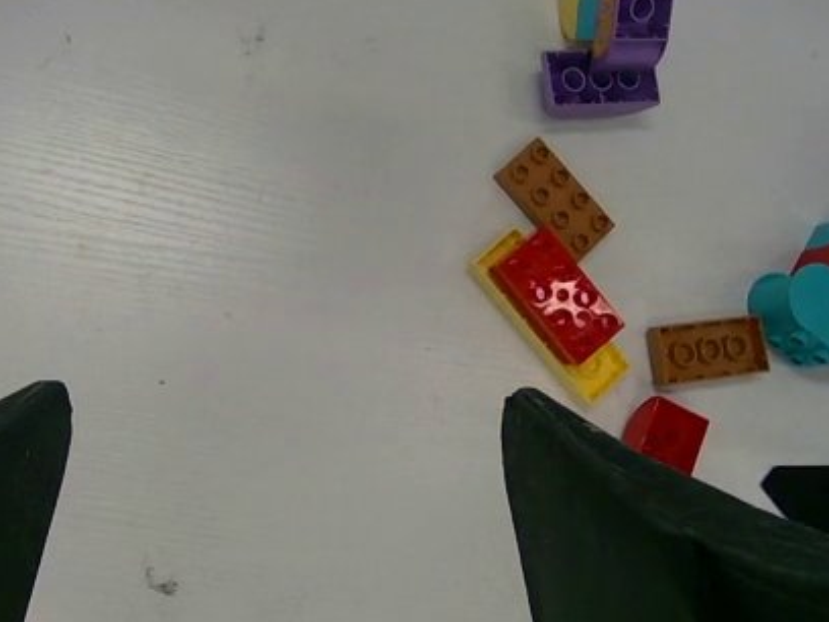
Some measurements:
**Question:** Horizontal centring check: should the red lego at <545, 283> move left or right, with the camera held still?
**Answer:** left

**Question:** Is the red lego at <545, 283> too wide for the robot's fingers, which open to 20 mm?
**Answer:** yes

